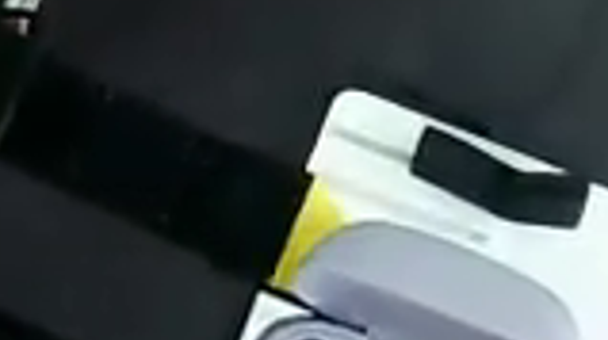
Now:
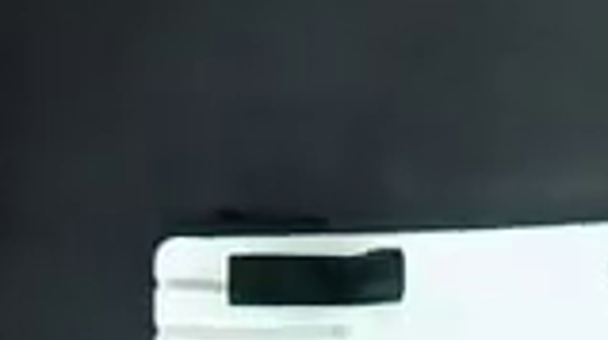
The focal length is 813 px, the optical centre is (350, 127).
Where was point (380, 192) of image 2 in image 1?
[540, 125]
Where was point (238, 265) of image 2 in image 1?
[431, 140]
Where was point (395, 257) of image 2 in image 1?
[574, 190]
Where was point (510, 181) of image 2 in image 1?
out of view
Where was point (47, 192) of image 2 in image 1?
out of view
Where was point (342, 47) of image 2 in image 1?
out of view
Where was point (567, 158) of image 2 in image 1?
out of view
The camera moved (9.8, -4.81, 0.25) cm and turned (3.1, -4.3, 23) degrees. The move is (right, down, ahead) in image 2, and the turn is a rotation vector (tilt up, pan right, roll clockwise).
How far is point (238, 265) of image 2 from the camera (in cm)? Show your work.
In image 1: (431, 140)
Lens distortion: small
Corrected for the turn = (431, 140) rotated by (-3.1, 4.3, -23) degrees = (499, 138)
Shift in x = 499 − 238 = 261 px
Pixels from centre = 499 − 350 = 149 px
Depth = (focal length × move right − pixels from centre × move ahead) / shift = (813 × 9.8 − 149 × 0.25) / 261 = (7967.4 − 37.25) / 261 = 7930.15 / 261 = 30.4 cm
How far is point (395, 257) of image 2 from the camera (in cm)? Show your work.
In image 1: (574, 190)
Lens distortion: too large to triangulate
Estimated depth ≈ 29.5 cm
